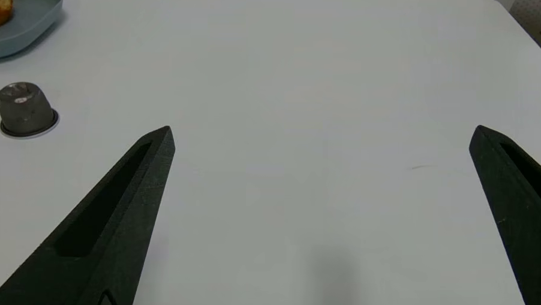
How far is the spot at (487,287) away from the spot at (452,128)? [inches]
Roughly 5.8 inches in a straight line.
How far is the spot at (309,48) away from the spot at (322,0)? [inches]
Roughly 5.4 inches in a straight line.
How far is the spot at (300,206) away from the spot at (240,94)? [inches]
Roughly 4.9 inches in a straight line.
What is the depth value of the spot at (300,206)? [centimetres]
It's about 24.4 centimetres away.
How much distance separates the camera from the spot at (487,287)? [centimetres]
21.2 centimetres, roughly.
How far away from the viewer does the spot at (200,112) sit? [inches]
Close to 12.0 inches.
